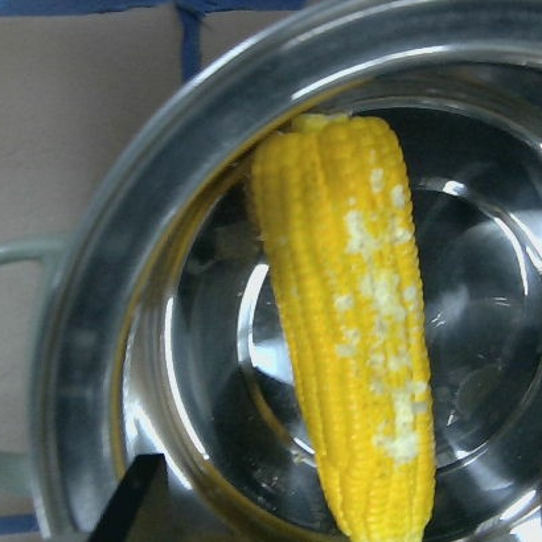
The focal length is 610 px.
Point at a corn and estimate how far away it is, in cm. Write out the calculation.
Location: (329, 177)
Opposite edges: (289, 349), (422, 326)
Size in pixels = √((422 − 289)² + (349 − 326)²) = 135 px
Physical size ≈ 4.5 cm
Depth = focal length × physical size / size in pixels = 610 × 4.5 / 135 = 20.3 cm
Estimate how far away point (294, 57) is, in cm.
14.8
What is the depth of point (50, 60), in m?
0.257
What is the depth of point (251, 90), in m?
0.149
